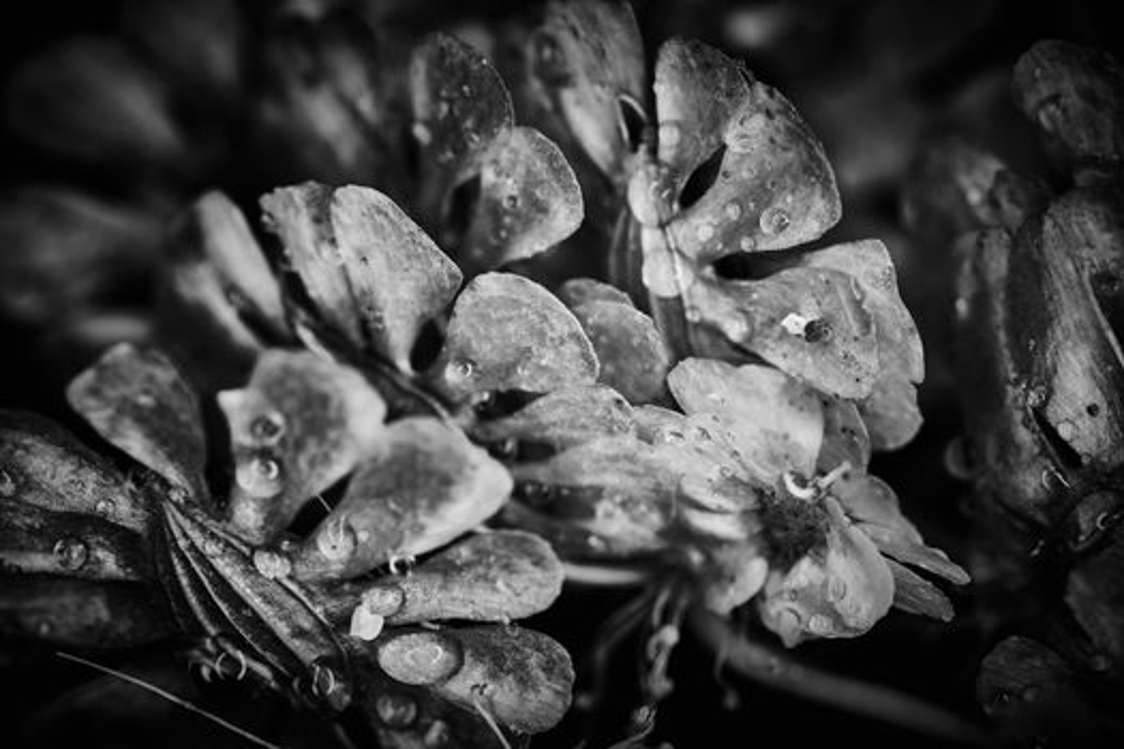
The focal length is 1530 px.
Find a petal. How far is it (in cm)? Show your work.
Pixel: (463, 583)
Endpoints: (335, 604), (562, 566)
Size in pixels = √((562 − 335)² + (604 − 566)²) = 230 px
Actual size ≈ 1.0 cm
Depth = focal length × actual size ÷ size in pixels = 1530 × 1.0 ÷ 230 = 6.7 cm
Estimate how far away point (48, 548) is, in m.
0.07
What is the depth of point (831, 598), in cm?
6.5
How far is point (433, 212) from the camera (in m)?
0.08
